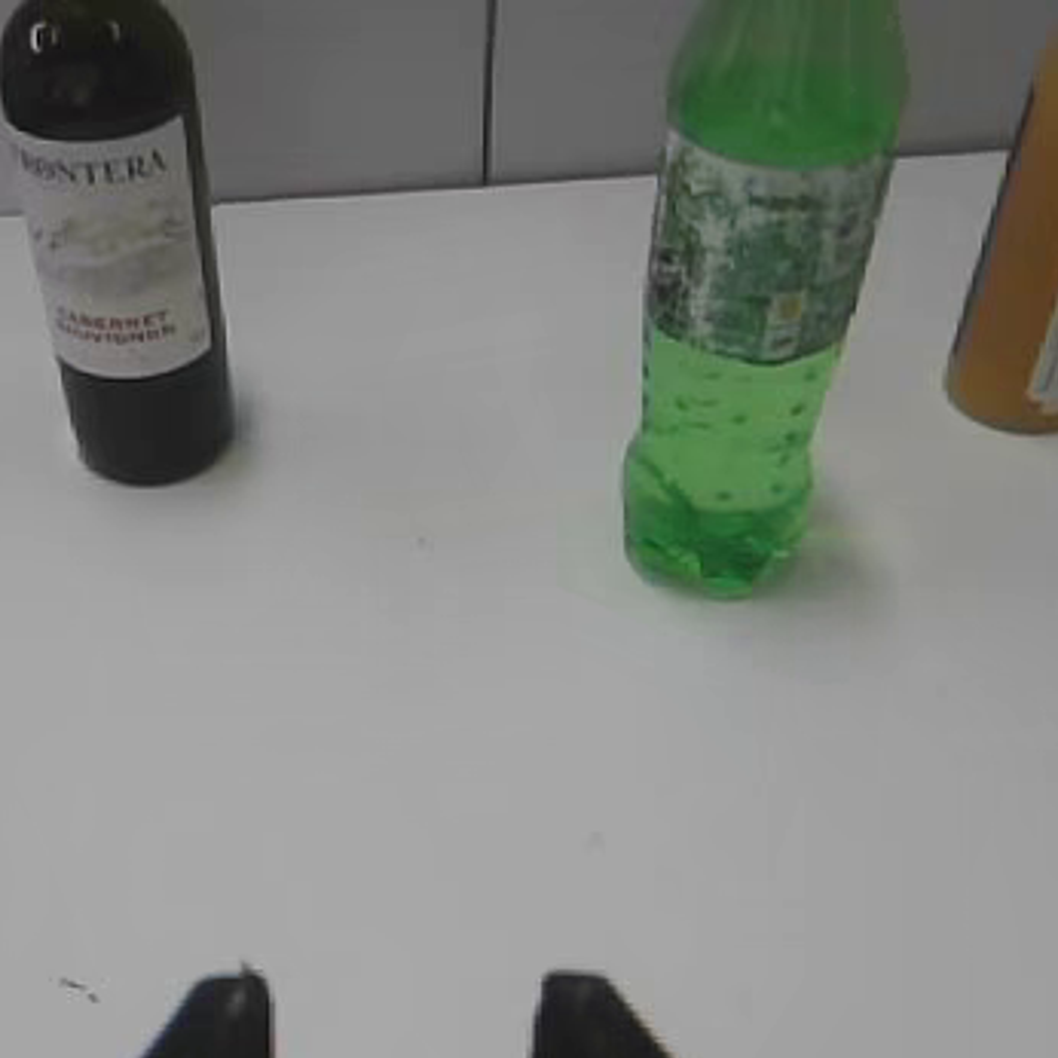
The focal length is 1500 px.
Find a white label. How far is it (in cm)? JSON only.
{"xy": [111, 206], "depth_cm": 47.5}
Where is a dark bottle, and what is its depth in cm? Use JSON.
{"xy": [99, 93], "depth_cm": 45.4}
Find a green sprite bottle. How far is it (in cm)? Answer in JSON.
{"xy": [784, 90], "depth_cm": 37.9}
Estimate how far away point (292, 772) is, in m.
0.460
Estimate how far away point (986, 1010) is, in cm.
39.8
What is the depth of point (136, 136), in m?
0.461
